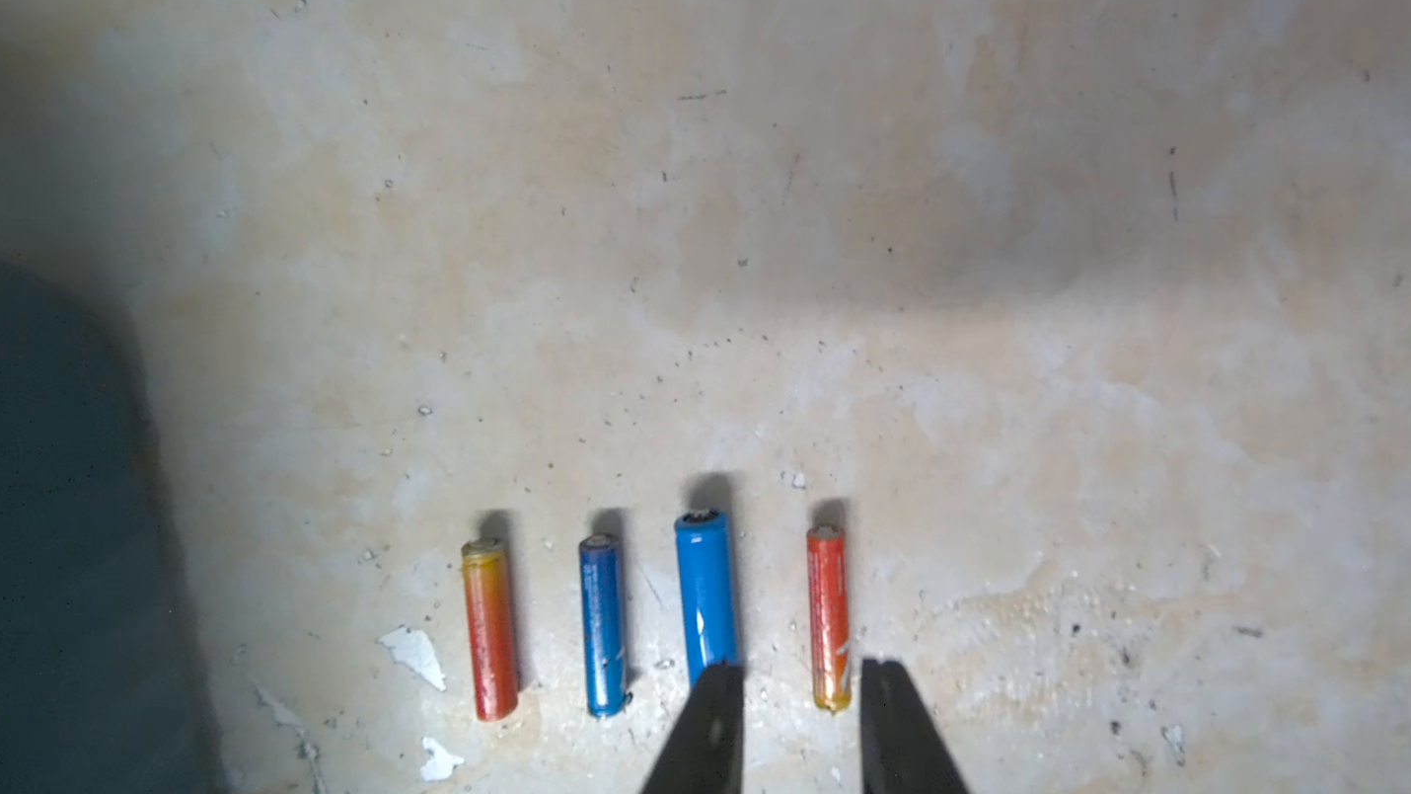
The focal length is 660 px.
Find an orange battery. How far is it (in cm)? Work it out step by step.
Pixel: (831, 616)
Edges: (825, 524), (834, 711)
Apparent span = √((834 − 825)² + (711 − 524)²) = 187 px
Actual span ≈ 4.5 cm
Depth = focal length × actual span / apparent span = 660 × 4.5 / 187 = 15.9 cm
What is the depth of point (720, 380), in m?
0.18
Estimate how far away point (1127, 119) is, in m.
0.17
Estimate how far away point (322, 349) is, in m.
0.17
